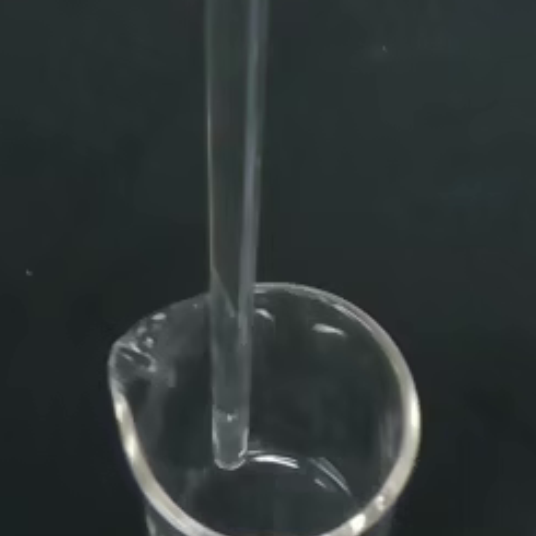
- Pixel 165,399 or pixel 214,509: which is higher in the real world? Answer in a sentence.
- It's pixel 165,399.
